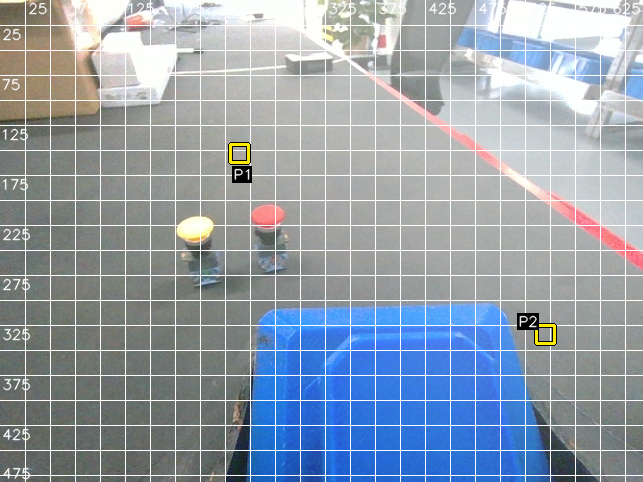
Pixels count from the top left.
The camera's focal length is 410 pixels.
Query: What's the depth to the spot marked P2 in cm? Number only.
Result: 42.5
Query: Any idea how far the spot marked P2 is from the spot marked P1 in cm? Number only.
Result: 62.5
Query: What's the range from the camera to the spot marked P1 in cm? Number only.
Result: 80.6
